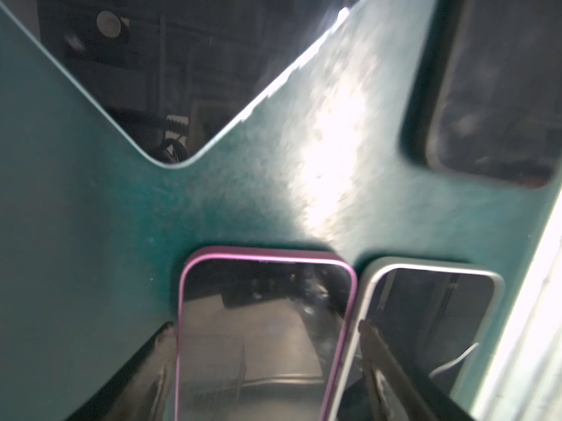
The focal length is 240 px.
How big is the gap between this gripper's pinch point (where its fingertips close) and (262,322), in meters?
0.009

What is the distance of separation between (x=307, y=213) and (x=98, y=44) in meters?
0.09

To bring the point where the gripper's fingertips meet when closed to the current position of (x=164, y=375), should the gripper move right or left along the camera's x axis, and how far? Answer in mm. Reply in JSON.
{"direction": "left", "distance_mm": 35}

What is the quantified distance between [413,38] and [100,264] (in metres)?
0.15

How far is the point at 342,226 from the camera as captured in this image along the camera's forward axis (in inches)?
4.29

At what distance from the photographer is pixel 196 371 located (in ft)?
0.34

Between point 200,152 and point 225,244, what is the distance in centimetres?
3.8

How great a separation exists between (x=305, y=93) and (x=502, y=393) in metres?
0.22

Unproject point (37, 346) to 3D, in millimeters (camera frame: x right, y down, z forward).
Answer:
(-99, 52, 92)

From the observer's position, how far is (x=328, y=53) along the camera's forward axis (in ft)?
0.29

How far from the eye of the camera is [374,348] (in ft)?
0.29

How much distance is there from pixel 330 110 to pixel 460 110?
52 millimetres

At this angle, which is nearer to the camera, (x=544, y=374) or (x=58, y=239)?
(x=58, y=239)

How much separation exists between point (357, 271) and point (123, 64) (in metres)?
0.12

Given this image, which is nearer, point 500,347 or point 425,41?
point 425,41

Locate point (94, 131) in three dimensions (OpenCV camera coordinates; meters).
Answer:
(-0.065, -0.026, 0.078)

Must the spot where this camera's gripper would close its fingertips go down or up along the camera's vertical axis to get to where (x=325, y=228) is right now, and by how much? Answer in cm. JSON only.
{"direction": "up", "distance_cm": 4.1}

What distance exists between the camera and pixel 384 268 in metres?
0.11

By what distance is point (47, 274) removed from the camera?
0.282 feet

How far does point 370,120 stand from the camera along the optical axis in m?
0.10

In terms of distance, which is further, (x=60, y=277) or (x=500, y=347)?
(x=500, y=347)

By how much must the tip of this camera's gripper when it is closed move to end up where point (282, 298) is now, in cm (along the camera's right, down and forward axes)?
(0.6, -1.4, 0.6)

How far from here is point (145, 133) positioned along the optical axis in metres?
0.07

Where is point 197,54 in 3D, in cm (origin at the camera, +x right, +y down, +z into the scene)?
(-2.7, -4.7, 7.4)

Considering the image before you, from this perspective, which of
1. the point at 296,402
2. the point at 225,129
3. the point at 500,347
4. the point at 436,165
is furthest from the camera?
the point at 500,347

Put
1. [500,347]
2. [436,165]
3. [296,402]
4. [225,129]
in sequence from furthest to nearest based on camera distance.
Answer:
[500,347], [296,402], [436,165], [225,129]

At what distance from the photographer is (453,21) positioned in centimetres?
9.0
